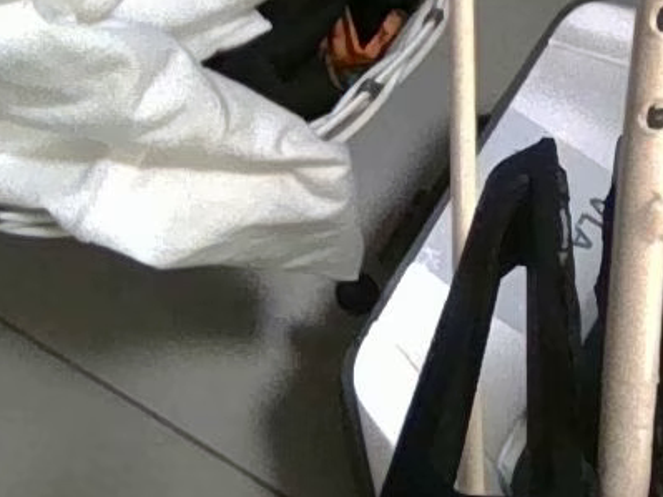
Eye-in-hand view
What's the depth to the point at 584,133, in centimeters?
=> 59.2 cm.
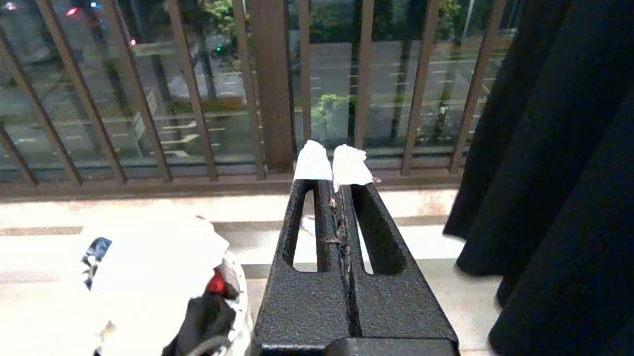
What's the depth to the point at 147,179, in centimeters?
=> 105.1 cm.
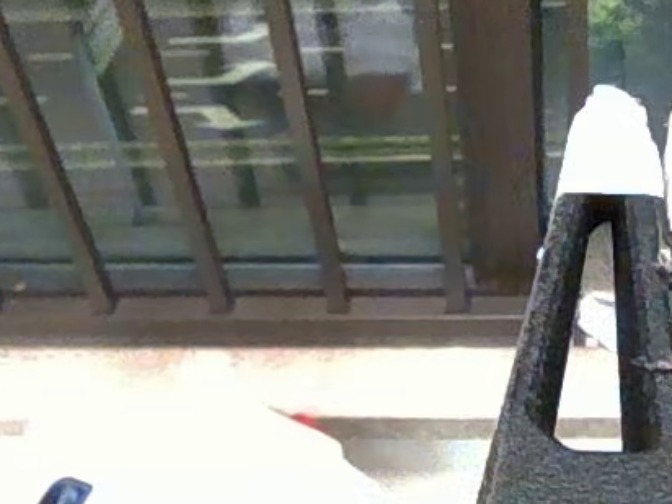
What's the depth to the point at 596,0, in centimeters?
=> 87.8 cm.
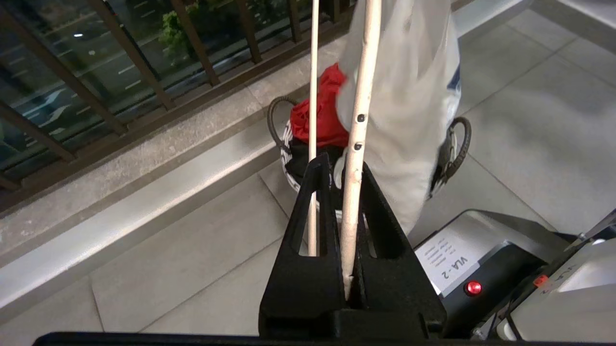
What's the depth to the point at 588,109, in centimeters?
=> 109.1 cm.
